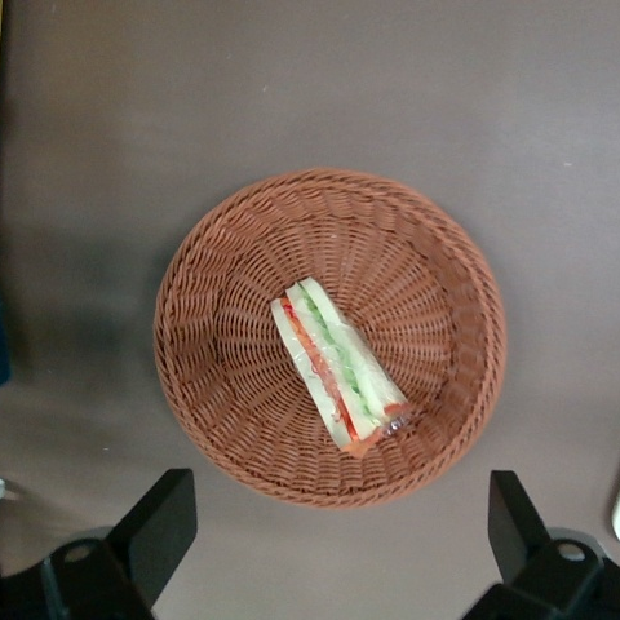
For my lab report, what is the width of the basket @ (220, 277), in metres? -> 0.291 metres
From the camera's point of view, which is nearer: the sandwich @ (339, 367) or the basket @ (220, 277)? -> The sandwich
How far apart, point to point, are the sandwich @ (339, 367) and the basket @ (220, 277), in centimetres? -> 14.5 centimetres
